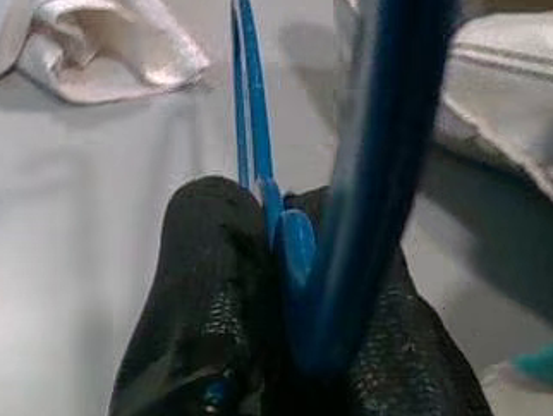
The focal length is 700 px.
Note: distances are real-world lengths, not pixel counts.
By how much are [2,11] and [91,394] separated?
16.5 centimetres

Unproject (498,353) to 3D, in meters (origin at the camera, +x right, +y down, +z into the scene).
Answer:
(0.071, 0.047, 0.234)

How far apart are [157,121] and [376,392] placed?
0.809ft

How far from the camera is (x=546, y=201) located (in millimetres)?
302

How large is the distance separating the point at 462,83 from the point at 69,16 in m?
0.162

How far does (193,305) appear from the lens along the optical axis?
0.212ft

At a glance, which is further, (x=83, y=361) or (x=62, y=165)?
(x=62, y=165)

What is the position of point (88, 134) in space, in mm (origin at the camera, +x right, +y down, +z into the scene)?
(-77, -29, 277)

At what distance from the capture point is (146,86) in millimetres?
309

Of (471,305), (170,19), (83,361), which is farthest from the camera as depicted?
(170,19)

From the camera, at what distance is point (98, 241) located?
23.4 centimetres

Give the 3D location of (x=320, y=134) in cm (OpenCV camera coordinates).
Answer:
(1.9, -3.2, 30.9)

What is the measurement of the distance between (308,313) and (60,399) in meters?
0.145

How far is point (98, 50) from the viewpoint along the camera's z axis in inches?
11.78

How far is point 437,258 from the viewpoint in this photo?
0.262m

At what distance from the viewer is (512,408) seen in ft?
0.650

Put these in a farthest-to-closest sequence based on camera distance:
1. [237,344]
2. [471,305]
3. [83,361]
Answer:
[471,305]
[83,361]
[237,344]

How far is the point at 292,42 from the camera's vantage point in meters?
0.369

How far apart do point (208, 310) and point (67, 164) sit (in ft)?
0.699

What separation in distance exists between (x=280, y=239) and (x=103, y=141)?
21.4 centimetres

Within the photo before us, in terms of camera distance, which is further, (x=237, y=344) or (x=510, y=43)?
(x=510, y=43)

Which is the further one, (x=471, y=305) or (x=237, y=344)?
(x=471, y=305)

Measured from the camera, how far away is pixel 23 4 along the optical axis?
27.3 cm
